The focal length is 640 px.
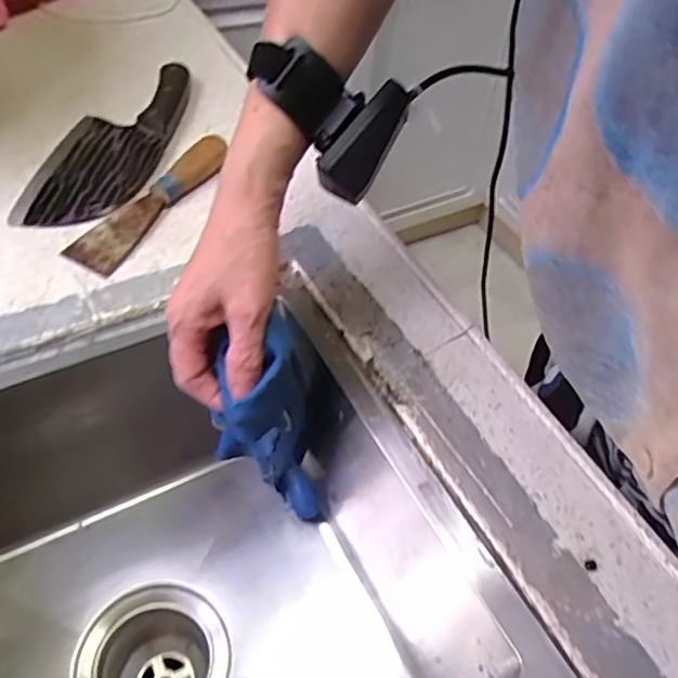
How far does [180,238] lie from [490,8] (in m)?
1.038

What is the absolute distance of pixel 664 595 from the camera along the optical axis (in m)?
0.344

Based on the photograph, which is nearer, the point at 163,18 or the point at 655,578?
the point at 655,578

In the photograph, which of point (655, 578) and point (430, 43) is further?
point (430, 43)

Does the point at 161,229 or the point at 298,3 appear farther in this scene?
the point at 161,229

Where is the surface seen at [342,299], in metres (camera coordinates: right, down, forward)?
(0.003, -0.030, 0.477)

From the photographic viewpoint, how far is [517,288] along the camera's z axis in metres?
1.633

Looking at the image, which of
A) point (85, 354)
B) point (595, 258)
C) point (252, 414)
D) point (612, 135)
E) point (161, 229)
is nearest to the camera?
point (612, 135)

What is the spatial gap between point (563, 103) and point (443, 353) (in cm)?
22.2

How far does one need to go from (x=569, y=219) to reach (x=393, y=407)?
18.7cm

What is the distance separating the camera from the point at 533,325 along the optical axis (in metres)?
1.613

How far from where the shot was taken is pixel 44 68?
2.136 ft

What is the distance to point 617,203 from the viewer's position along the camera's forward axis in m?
0.250

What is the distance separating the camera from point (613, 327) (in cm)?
29.0

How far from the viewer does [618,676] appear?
31.8 centimetres

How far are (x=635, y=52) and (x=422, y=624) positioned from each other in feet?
1.408

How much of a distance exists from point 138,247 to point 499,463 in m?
0.313

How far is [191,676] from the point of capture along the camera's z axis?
53.1 centimetres

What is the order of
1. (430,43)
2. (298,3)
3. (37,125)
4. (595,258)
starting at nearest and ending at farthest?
(595,258)
(298,3)
(37,125)
(430,43)

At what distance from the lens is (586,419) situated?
453 mm

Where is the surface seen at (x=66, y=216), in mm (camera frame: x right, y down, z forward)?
(-224, -101, 526)

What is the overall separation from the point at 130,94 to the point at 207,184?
0.750 ft

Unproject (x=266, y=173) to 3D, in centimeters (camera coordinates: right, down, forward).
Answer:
(-4.0, -9.3, 35.9)
